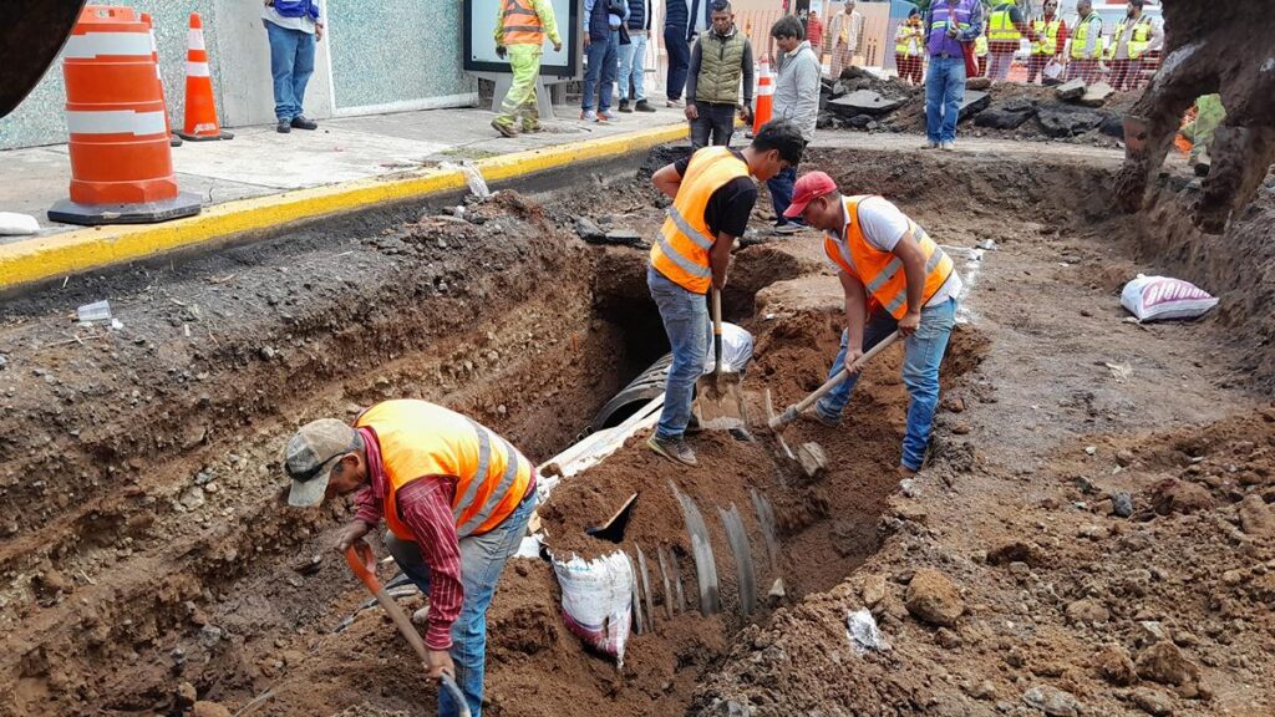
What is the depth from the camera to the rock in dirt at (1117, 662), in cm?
306.4
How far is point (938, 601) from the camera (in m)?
3.432
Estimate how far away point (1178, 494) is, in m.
4.027
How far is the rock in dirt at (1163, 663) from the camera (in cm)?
301.2
